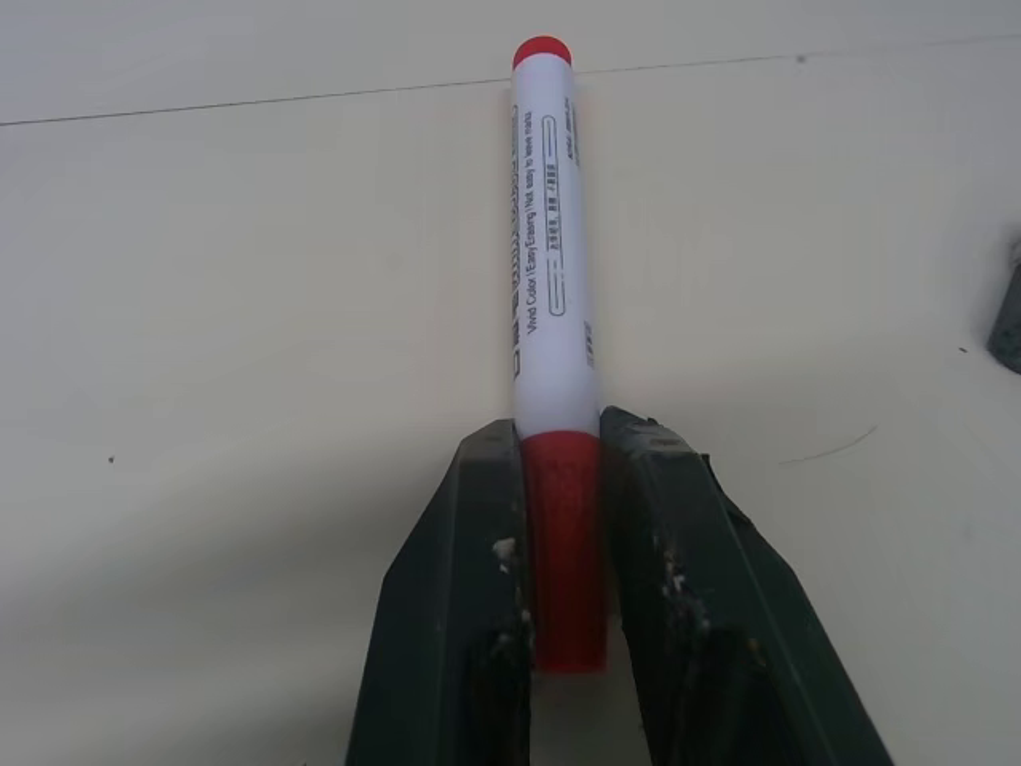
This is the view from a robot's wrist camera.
1. What width must the gripper clear to close on the slim white red-capped marker?
1.3 centimetres
2. If I'm looking through this camera, how far away is the slim white red-capped marker?
A: 10.0 centimetres B: 16.8 centimetres
A: 10.0 centimetres
